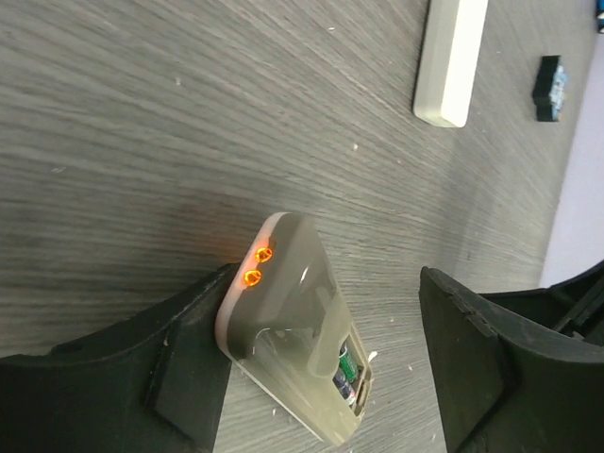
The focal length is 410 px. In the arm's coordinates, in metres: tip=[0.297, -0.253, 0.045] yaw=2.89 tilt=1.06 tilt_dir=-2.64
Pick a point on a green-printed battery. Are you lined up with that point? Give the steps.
Green-printed battery: pixel (347, 363)
Where the gripper would land, going straight down: (329, 277)
Offset right in the image ≈ 0.008 m
Offset up in the image ≈ -0.038 m
Image right, in the arm's axes = (cos(yaw), sin(yaw)) = (cos(2.89), sin(2.89)) = (-0.969, 0.249)
Image up, in the arm's axes = (-sin(yaw), cos(yaw)) = (-0.249, -0.969)
Move = offset right · image right + offset up · image up = 0.008 · (-0.969, 0.249) + (-0.038) · (-0.249, -0.969) = (0.002, 0.039) m
Target = tip + move = (0.297, -0.253) + (0.002, 0.039) = (0.299, -0.214) m
Length of the move = √(0.002² + 0.039²) = 0.039 m
Lined up (within 0.02 m)? 0.039 ≥ 0.02, so no
